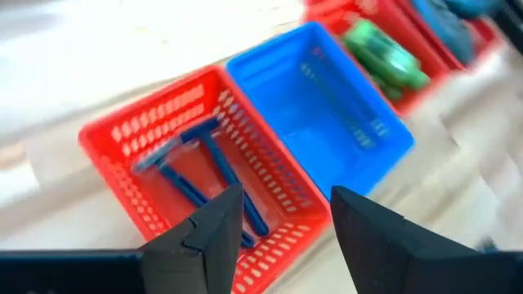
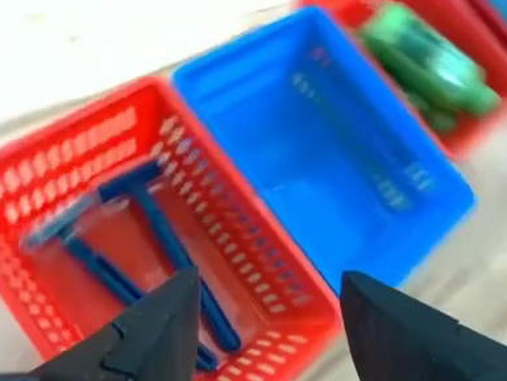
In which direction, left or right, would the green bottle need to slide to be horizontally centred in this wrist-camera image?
left

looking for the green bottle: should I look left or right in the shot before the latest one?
right

